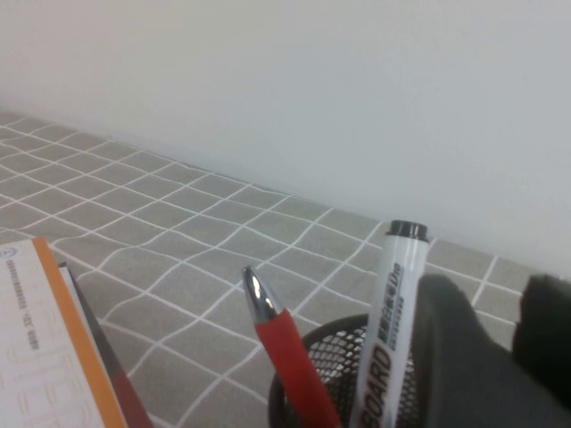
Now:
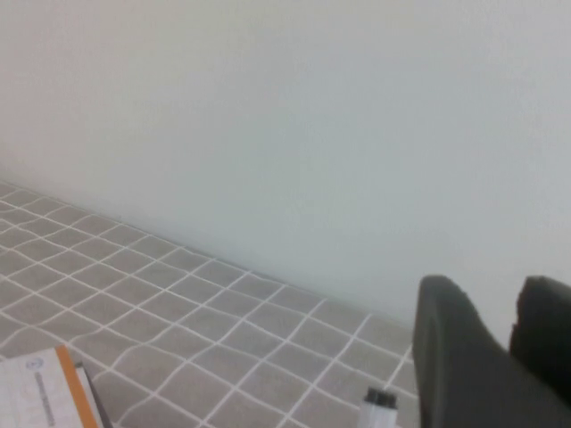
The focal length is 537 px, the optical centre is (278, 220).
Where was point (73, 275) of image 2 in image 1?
[58, 186]
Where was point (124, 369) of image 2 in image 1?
[112, 269]
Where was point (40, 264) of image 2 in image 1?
[23, 175]
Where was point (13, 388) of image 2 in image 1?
out of view
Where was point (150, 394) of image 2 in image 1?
[141, 292]
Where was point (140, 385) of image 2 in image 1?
[130, 284]
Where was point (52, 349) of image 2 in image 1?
[28, 241]
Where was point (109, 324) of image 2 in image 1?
[96, 229]
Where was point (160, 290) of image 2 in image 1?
[153, 200]
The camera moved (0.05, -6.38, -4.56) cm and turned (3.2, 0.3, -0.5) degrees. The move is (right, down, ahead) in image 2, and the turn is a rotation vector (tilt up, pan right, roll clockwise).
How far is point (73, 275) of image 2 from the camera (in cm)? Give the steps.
In image 1: (58, 186)
Lens distortion: small
With the camera's turn undone = (58, 186) rotated by (-3.2, -0.3, 0.5) degrees = (55, 214)
Parallax in y = 214 − 275 = -61 px
Pixels from centre = 214 − 220 = -6 px
Depth = (focal length × move down − pixels from centre × move ahead) / parallax = (537 × (-6.38) − (-6) × (-4.56)) / (-61) = (-3426.06 − 27.36) / (-61) = -3453.42 / (-61) = 56.6 cm
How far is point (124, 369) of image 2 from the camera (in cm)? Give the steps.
In image 1: (112, 269)
Lens distortion: small
With the camera's turn undone = (112, 269) rotated by (-3.2, -0.3, 0.5) degrees = (107, 298)
Parallax in y = 298 − 369 = -71 px
Pixels from centre = 298 − 220 = 78 px
Depth = (focal length × move down − pixels from centre × move ahead) / parallax = (537 × (-6.38) − 78 × (-4.56)) / (-71) = (-3426.06 − (-355.68)) / (-71) = -3070.38 / (-71) = 43.2 cm
